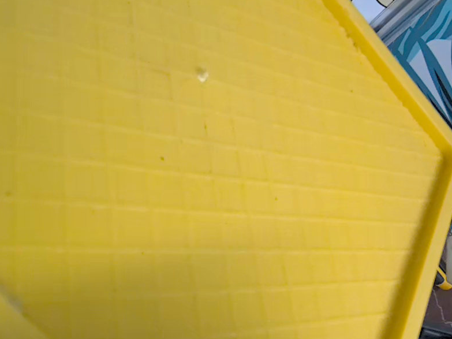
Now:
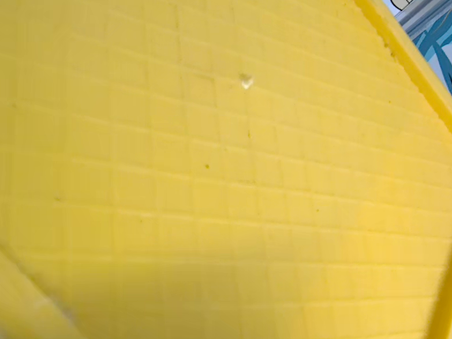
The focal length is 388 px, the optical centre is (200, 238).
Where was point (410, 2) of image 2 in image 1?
out of view
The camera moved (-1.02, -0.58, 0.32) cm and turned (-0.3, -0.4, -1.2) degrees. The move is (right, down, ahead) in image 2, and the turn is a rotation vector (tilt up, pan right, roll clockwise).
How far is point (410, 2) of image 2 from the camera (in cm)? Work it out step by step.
Same point in image 1: out of view, so can't triangulate
Estimated depth: about 62.5 cm
